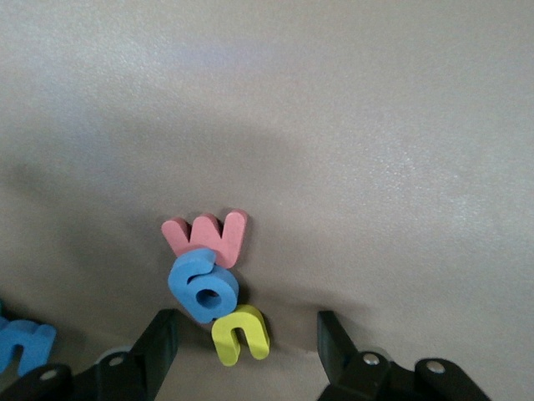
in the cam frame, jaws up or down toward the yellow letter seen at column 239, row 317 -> up
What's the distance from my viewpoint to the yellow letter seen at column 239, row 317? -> around 142 millimetres
